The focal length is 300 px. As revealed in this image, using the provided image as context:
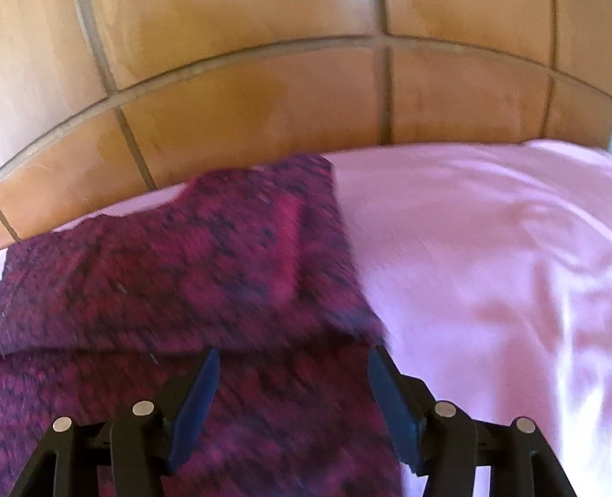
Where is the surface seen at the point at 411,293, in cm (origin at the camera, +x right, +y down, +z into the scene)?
(7.2, 3.0, 19.2)

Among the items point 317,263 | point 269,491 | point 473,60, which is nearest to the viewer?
point 269,491

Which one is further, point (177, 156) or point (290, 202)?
point (177, 156)

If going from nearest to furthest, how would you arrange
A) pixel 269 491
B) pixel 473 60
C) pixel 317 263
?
pixel 269 491 < pixel 317 263 < pixel 473 60

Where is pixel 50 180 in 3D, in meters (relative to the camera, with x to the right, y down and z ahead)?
(-0.431, -0.133, 0.354)

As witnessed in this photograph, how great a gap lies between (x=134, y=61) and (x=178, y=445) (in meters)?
0.442

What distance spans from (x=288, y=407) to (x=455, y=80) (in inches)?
20.41

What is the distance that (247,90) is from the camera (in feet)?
1.211

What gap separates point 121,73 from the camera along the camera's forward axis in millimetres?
300

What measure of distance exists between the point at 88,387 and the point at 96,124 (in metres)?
0.381

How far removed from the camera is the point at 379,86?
1.294 feet

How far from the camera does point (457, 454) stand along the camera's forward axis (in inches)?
2.04

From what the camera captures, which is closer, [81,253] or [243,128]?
[81,253]

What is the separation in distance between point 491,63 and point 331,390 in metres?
0.562

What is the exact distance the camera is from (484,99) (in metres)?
0.416

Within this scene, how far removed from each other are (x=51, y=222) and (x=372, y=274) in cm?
55.5

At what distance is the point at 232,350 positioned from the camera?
0.502ft

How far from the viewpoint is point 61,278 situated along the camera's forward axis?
172 mm

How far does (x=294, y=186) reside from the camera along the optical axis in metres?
0.230

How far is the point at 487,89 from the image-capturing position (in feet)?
1.319

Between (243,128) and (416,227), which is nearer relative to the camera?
(416,227)

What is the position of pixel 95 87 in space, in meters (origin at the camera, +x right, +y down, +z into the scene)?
(-0.295, -0.244, 0.297)

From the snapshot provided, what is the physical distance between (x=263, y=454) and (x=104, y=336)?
12.6 centimetres
